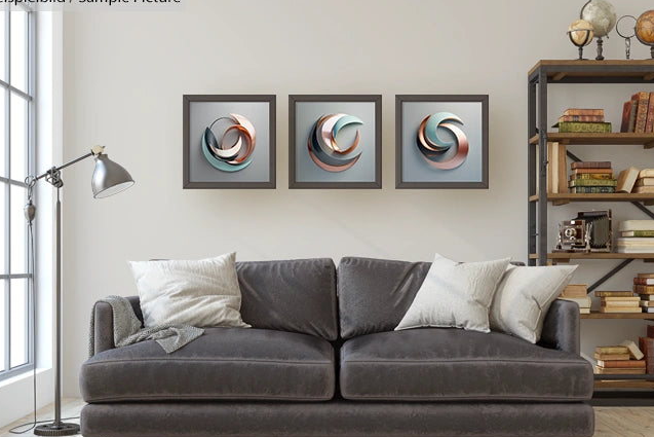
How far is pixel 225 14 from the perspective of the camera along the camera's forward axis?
5164 millimetres

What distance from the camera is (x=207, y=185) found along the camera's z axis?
4973 millimetres

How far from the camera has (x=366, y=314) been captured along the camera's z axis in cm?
429

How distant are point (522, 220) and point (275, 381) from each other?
7.18 feet

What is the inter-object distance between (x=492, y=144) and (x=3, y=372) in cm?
312

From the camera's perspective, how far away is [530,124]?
509 cm

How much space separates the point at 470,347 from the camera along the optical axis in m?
3.71

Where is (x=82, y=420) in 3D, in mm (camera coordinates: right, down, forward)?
(-1067, 879, 3612)

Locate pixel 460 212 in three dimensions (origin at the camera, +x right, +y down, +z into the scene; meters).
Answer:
(0.83, -0.04, 5.10)

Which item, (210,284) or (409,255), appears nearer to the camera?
(210,284)

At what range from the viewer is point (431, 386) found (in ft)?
11.9

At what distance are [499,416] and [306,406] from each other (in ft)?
2.78

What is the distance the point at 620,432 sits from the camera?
397 cm

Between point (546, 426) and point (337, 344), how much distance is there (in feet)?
3.83

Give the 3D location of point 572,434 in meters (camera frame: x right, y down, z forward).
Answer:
(1.07, 0.94, 3.60)

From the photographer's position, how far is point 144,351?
367cm

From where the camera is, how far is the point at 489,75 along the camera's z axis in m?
5.13

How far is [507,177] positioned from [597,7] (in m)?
1.13

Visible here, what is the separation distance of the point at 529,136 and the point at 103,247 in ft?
8.95

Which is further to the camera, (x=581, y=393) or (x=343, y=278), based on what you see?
(x=343, y=278)
